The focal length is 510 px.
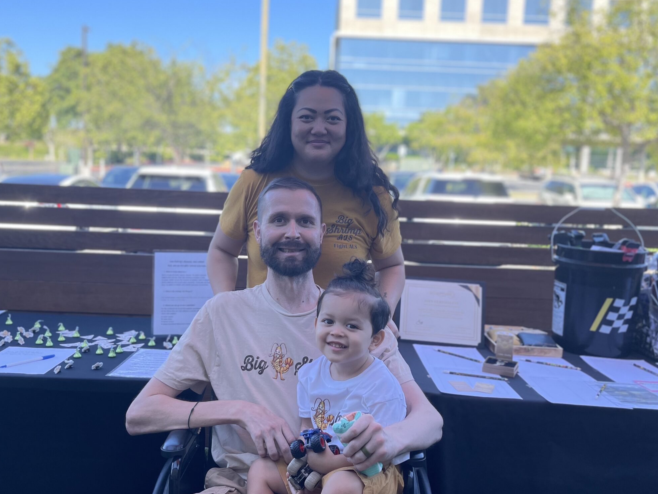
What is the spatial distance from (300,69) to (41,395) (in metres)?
18.1

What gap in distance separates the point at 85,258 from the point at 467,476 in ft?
8.47

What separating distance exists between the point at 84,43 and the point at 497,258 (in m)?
32.7

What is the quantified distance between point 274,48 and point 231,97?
2403 millimetres

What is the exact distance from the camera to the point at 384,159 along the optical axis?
4555 cm

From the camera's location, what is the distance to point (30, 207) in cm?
329

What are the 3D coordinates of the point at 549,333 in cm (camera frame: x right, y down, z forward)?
(130, 51, 308)

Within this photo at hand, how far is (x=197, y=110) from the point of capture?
20.0 meters

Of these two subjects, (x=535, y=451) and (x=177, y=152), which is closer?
(x=535, y=451)

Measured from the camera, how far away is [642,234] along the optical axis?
3.50m

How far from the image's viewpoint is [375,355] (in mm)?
1795

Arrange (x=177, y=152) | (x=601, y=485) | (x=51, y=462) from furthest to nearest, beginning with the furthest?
(x=177, y=152) > (x=51, y=462) > (x=601, y=485)

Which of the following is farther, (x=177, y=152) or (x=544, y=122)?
(x=177, y=152)

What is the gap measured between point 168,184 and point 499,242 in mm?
5348

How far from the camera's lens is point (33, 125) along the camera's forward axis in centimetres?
2559

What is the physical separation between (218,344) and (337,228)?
73cm

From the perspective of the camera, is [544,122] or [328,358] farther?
[544,122]

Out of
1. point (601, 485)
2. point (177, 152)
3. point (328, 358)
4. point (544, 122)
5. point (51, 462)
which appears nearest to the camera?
point (328, 358)

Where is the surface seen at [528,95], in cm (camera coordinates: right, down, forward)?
(617, -468, 1603)

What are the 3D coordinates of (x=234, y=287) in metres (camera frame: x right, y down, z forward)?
(-0.45, 0.19, 2.42)

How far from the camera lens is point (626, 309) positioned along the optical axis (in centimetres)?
252

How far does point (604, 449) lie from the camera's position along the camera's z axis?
6.58 ft

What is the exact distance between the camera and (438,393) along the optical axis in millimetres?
2031
